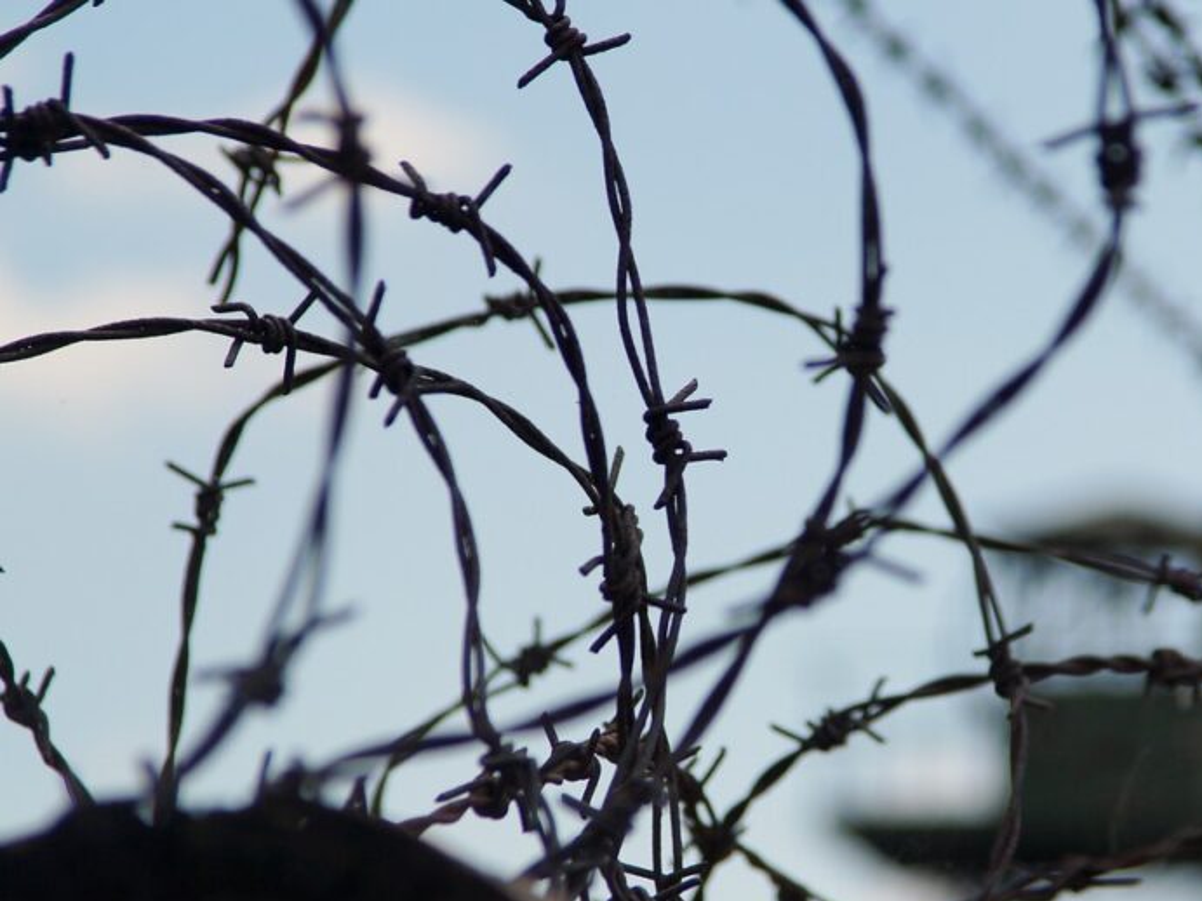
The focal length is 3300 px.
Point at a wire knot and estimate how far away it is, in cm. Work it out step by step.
Pixel: (674, 439)
Edge pixels: (665, 505), (681, 387)
Span in the image = √((681 - 665)² + (505 - 387)²) = 119 px
Real span ≈ 3.2 cm
Depth = focal length · real span / span in the image = 3300 · 3.2 / 119 = 88.7 cm
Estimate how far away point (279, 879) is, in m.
0.725
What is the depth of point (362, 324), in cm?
80.7
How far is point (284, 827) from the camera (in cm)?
72.0
